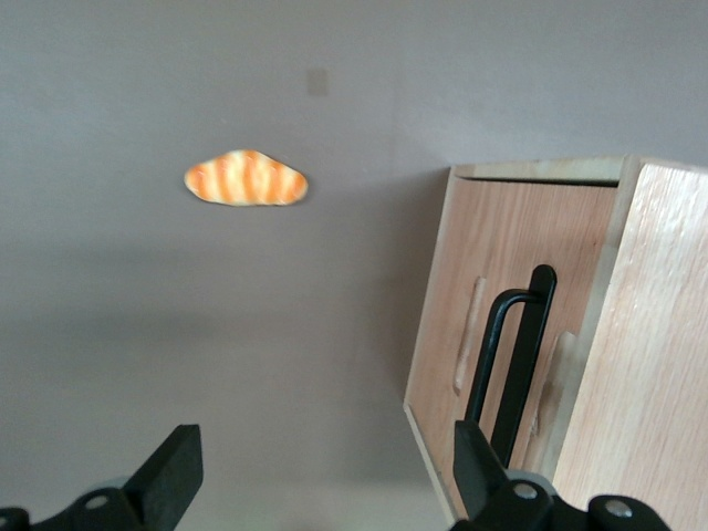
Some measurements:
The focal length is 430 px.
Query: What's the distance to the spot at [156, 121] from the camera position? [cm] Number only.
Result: 49.3
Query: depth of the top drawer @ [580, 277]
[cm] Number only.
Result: 26.8
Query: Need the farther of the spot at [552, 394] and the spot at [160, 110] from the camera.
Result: spot at [160, 110]
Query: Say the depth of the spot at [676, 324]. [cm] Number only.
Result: 24.7
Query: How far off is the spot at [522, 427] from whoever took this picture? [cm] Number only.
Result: 31.1
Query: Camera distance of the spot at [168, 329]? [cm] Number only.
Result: 54.8
